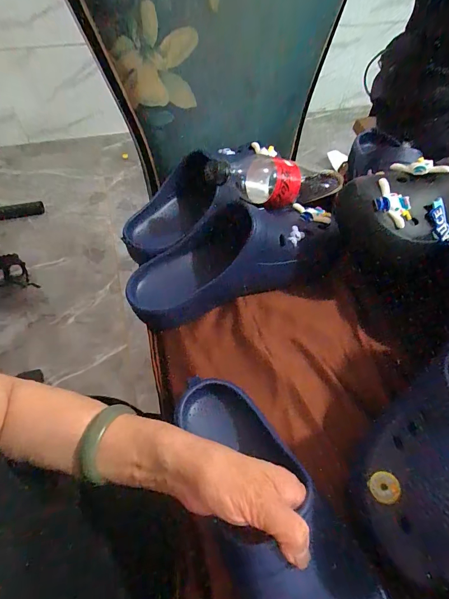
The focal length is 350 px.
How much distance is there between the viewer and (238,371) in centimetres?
42.3

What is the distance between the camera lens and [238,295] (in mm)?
454

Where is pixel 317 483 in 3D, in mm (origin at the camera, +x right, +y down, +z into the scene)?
(92, 182, 341)

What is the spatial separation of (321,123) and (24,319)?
209.0 cm

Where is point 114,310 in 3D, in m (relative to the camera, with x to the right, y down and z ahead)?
(-0.366, 0.038, 1.148)

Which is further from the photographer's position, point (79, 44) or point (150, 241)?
point (79, 44)

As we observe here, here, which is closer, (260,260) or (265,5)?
(260,260)

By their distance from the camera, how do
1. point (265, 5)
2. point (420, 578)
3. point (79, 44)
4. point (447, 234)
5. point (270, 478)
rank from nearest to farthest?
point (270, 478) → point (420, 578) → point (447, 234) → point (265, 5) → point (79, 44)

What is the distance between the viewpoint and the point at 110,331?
1126 mm

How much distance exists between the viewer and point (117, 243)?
138.1cm

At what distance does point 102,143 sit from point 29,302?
114.0 cm

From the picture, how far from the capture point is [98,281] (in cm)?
123.8

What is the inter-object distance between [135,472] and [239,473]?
9.3 centimetres

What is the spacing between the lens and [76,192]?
1.585 metres

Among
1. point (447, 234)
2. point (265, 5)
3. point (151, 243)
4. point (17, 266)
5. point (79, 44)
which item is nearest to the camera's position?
point (447, 234)

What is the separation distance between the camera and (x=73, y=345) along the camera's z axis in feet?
3.604

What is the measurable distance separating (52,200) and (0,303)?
0.630 m

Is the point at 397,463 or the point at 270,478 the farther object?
the point at 397,463

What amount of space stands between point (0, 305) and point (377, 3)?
2.295 m

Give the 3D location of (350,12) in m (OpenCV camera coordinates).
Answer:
(0.643, -1.464, 1.757)

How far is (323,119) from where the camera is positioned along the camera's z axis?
87.65 inches

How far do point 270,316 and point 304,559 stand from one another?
10.79 inches

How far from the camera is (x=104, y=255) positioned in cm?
137.7
